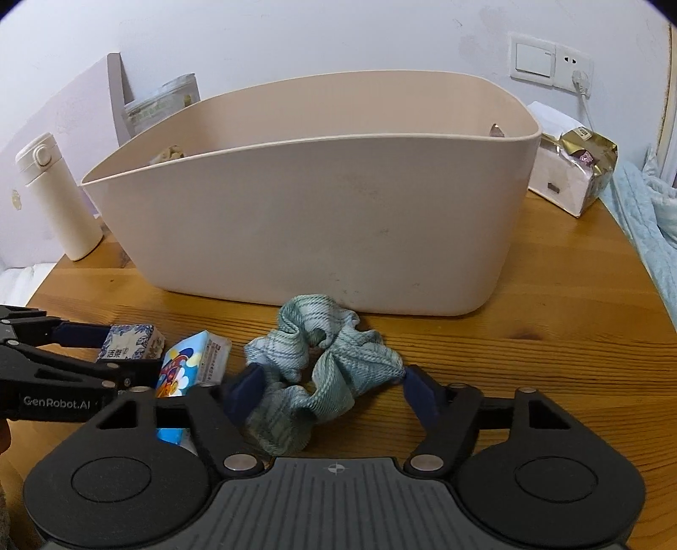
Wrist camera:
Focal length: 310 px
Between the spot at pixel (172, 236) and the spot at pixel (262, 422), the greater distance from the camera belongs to the spot at pixel (172, 236).
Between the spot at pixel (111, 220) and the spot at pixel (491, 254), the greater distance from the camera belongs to the spot at pixel (111, 220).
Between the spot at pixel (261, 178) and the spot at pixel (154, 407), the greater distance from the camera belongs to the spot at pixel (261, 178).
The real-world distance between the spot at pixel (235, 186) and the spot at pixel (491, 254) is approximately 12.3 centimeters.
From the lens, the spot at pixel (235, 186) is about 12.6 centimeters away.
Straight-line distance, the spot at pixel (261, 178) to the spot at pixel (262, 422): 10.0 centimeters.
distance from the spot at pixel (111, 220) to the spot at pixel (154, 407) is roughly 16.3 centimeters
